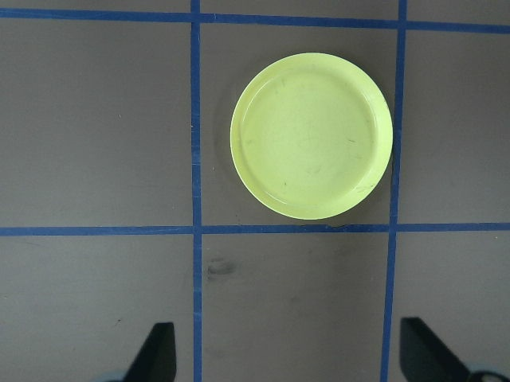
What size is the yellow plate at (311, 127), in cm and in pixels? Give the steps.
Real size ≈ 18.8 cm
Edges: (311, 53), (311, 219)
Size in the image = 219 − 53 = 166 px
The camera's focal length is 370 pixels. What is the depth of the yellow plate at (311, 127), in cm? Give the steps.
Distance from the camera = focal length × real size / size in the image = 370 × 18.8 / 166 = 41.9 cm
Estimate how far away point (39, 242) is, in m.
0.42
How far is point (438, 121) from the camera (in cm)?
44.5
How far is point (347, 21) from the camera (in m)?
0.42
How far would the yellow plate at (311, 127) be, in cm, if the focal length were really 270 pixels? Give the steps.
Distance from the camera = focal length × real size / size in the image = 270 × 18.8 / 166 = 30.6 cm
